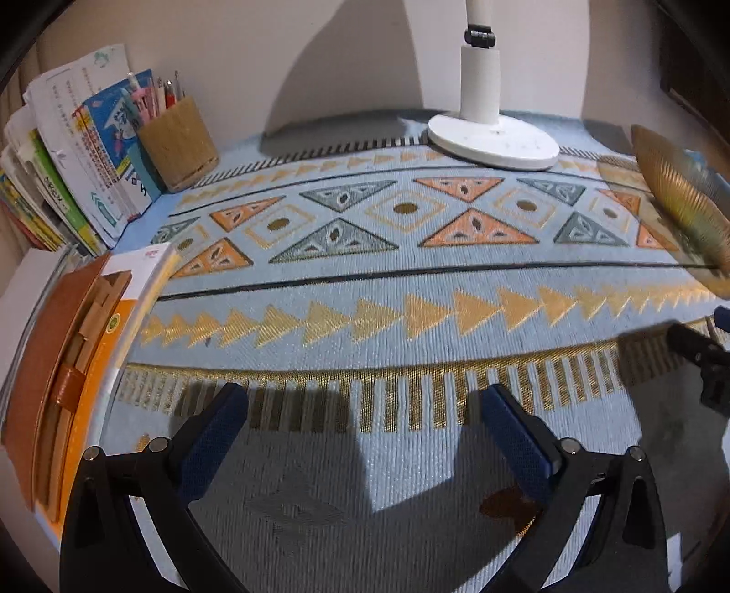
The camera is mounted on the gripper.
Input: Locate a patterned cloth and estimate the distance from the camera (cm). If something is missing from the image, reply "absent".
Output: <365, 292>, 15.3 centimetres
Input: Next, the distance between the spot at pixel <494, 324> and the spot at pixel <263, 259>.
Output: 15.0 centimetres
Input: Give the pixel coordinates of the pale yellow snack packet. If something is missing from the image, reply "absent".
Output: absent
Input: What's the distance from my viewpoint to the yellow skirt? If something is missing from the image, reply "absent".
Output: absent
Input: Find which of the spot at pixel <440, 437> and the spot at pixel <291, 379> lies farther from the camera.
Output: the spot at pixel <291, 379>
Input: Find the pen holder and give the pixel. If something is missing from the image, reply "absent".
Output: <180, 144>
